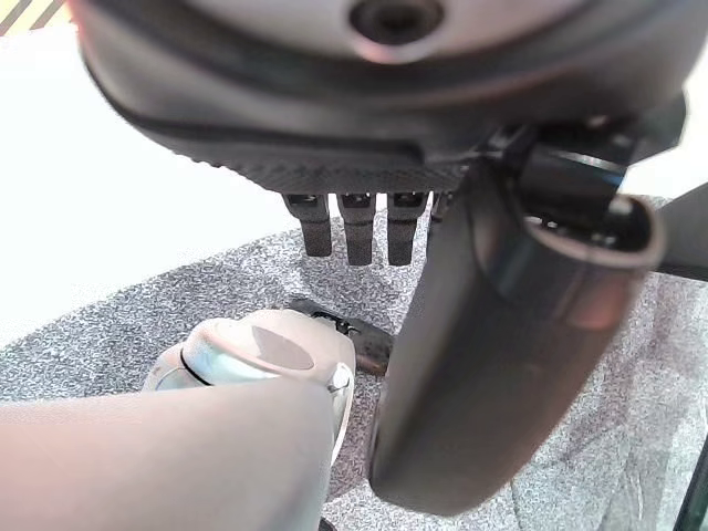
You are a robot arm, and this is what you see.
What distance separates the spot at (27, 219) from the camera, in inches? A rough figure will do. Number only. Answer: 18
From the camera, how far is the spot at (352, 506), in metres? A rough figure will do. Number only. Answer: 0.49
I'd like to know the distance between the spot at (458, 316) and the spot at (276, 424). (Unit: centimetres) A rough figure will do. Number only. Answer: 9
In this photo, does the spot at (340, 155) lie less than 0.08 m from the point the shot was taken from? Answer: Yep.
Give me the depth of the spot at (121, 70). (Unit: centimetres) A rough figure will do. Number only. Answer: 5
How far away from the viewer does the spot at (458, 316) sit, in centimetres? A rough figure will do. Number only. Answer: 6
